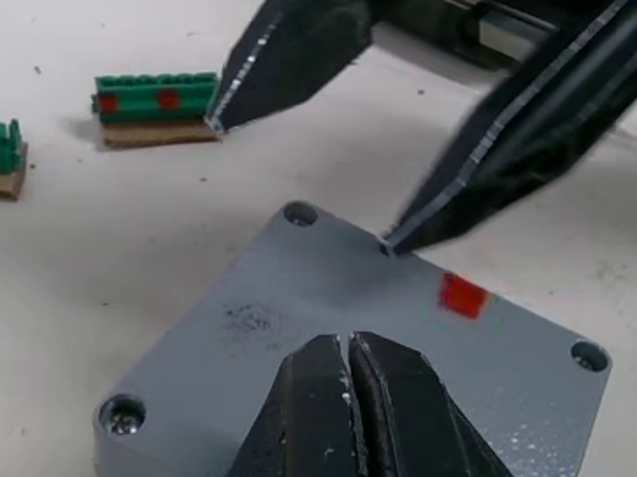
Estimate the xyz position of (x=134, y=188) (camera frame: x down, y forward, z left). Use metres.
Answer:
(-0.016, 0.227, 0.061)

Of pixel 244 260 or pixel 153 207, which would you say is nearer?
pixel 244 260

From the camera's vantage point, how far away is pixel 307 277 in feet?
0.46

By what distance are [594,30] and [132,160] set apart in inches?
6.00

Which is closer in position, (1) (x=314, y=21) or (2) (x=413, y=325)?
(2) (x=413, y=325)

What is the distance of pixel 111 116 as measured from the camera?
237 millimetres

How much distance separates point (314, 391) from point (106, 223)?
0.15 meters

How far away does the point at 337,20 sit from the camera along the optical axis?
16.7 centimetres

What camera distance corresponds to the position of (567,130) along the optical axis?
0.14 metres

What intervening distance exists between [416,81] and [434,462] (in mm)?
258

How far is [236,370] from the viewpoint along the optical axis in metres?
0.12

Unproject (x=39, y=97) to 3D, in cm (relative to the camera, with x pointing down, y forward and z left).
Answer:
(-5.1, 25.0, 10.2)

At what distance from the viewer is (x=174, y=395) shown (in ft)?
0.39

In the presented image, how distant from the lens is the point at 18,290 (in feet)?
0.62

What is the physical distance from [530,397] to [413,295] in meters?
0.03

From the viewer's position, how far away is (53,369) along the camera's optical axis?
173 mm

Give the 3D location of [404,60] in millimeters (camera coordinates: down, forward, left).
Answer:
(-79, 317, -38)

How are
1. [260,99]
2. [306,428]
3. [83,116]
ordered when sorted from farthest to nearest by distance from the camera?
[83,116] → [260,99] → [306,428]

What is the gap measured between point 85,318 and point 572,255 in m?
0.17

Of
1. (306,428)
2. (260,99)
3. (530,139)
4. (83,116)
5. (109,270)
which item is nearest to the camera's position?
(306,428)

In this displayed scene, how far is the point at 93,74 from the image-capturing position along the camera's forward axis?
265mm

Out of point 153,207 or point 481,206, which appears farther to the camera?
point 153,207

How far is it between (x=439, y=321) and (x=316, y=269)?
2.7 cm
